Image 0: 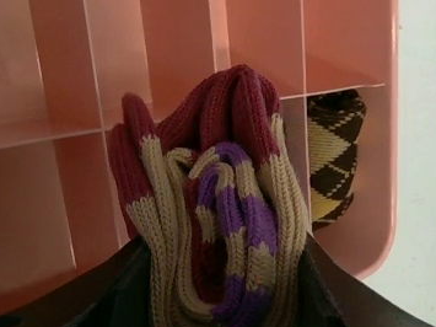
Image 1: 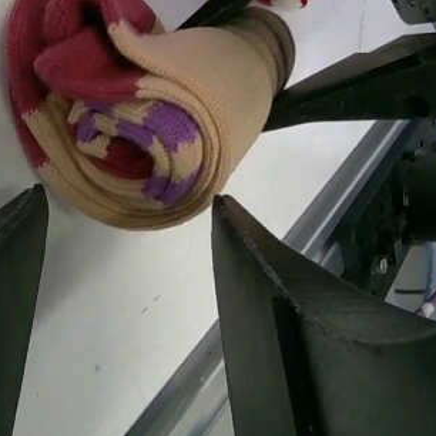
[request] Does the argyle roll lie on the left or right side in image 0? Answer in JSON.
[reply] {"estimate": "right"}
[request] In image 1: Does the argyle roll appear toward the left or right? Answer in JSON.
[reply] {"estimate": "left"}
